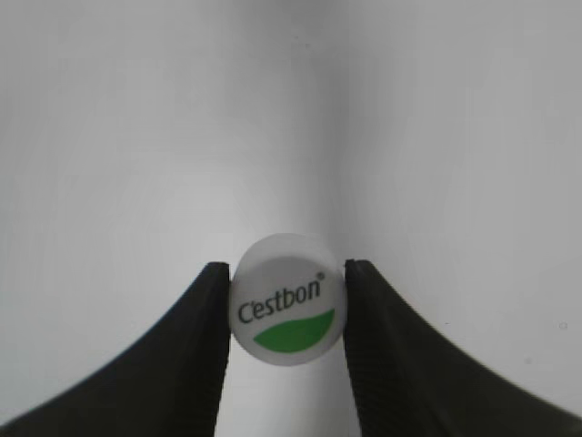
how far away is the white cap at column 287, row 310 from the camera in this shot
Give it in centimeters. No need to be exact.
10
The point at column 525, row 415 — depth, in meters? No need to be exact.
0.06
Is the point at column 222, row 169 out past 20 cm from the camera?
Yes
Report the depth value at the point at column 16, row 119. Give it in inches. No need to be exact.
10
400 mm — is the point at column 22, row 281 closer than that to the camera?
Yes
